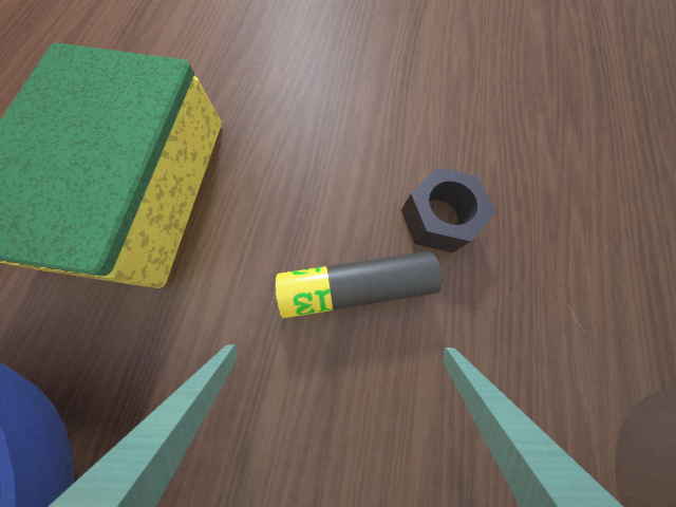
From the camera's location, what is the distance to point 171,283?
4.40 inches

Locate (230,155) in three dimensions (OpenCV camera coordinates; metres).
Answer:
(-0.057, -0.052, 0.131)

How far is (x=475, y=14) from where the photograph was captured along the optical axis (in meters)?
0.166

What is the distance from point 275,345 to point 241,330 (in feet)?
0.053

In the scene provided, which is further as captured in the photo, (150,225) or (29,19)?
(29,19)

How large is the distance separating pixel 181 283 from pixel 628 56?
0.295 metres

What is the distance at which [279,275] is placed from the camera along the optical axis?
9.9 centimetres

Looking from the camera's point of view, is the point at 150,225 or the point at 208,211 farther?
the point at 208,211

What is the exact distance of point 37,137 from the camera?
3.61 inches

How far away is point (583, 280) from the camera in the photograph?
11.6 centimetres

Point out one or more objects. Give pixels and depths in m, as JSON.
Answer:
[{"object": "sponge", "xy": [102, 164], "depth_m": 0.089}, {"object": "battery", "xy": [357, 283], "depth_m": 0.095}, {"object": "nut", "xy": [458, 199], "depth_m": 0.118}]

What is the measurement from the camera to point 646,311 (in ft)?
0.369

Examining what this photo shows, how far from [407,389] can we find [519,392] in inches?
1.82

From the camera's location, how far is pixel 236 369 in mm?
102

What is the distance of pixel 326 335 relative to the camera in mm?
107

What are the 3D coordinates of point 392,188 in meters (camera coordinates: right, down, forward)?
(0.028, -0.033, 0.128)

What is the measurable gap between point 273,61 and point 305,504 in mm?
218

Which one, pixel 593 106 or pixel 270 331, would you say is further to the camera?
pixel 593 106
